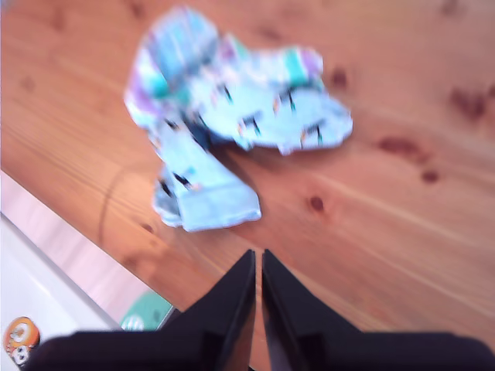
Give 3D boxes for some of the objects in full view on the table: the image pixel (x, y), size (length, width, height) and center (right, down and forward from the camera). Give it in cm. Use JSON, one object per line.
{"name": "light blue patterned cloth", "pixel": [192, 89], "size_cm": [26.1, 21.6, 6.7], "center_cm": [-4.0, -7.3, 36.9]}

